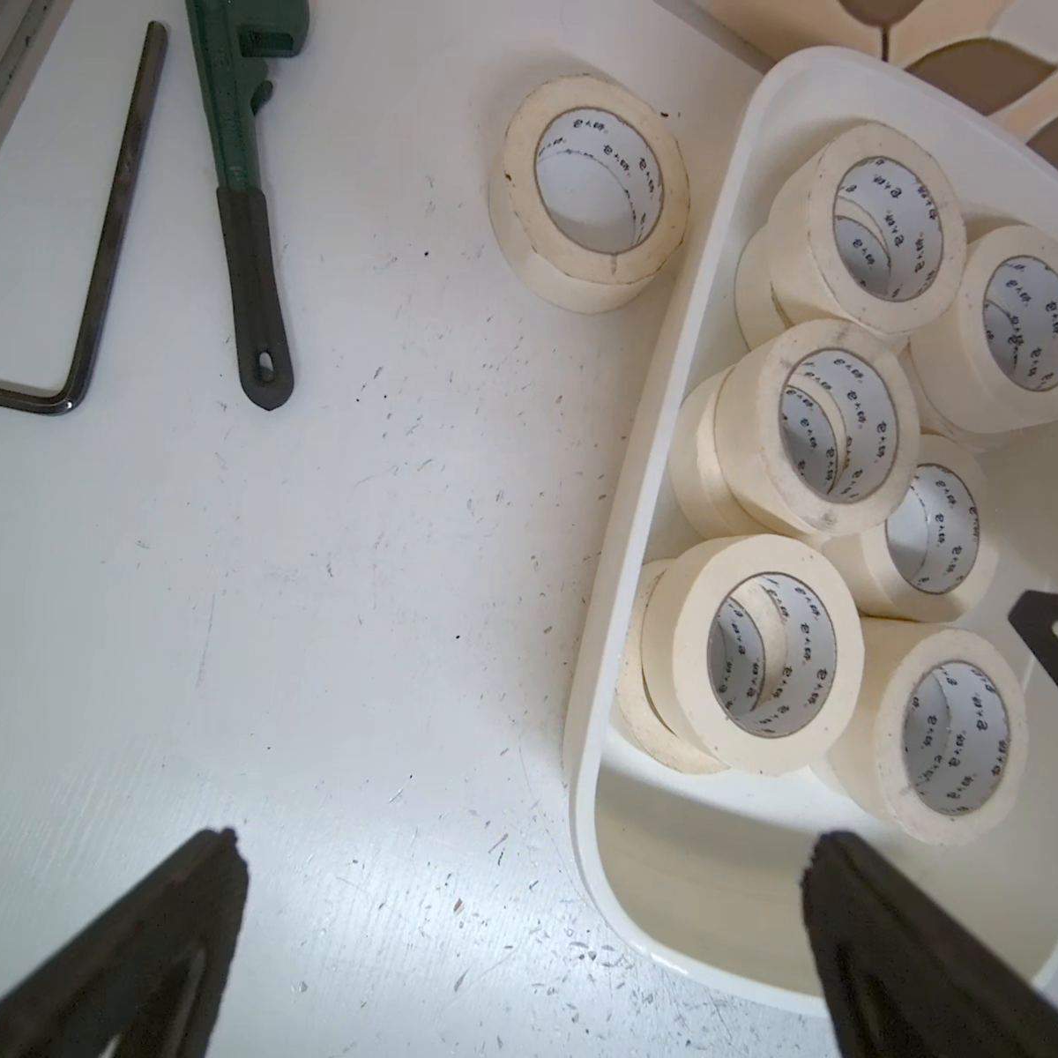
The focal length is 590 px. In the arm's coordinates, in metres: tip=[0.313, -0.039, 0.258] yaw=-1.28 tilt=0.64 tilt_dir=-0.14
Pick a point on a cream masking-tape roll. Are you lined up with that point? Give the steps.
Cream masking-tape roll: pixel (592, 182)
Where the gripper would land if lowered vertically: (394, 670)
Error right in the picture ≈ 0.115 m
Error up in the picture ≈ 0.284 m
Picture right, in the arm's axes = (cos(yaw), sin(yaw)) = (cos(-1.28), sin(-1.28)) = (0.287, -0.958)
Picture up, in the arm's axes = (-sin(yaw), cos(yaw)) = (0.958, 0.287)
Move = error right × picture right + error up × picture up = 0.115 × (0.287, -0.958) + 0.284 × (0.958, 0.287) = (0.305, -0.029) m
Target = tip + move = (0.313, -0.039) + (0.305, -0.029) = (0.618, -0.068) m
Distance to move = √(0.305² + (-0.029)²) = 0.306 m
Lined up (within 0.02 m)? 0.306 ≥ 0.02, so no
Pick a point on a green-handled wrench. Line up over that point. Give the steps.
Green-handled wrench: pixel (239, 68)
Where the gripper would land if lowered vertically: (394, 670)
Error right in the picture ≈ -0.088 m
Error up in the picture ≈ 0.292 m
Picture right, in the arm's axes = (cos(yaw), sin(yaw)) = (cos(-1.28), sin(-1.28)) = (0.287, -0.958)
Picture up, in the arm's axes = (-sin(yaw), cos(yaw)) = (0.958, 0.287)
Move = error right × picture right + error up × picture up = -0.088 × (0.287, -0.958) + 0.292 × (0.958, 0.287) = (0.254, 0.168) m
Target = tip + move = (0.313, -0.039) + (0.254, 0.168) = (0.567, 0.129) m
Distance to move = √(0.254² + 0.168²) = 0.305 m
Already lined up (within 0.02 m)? 0.305 ≥ 0.02, so no
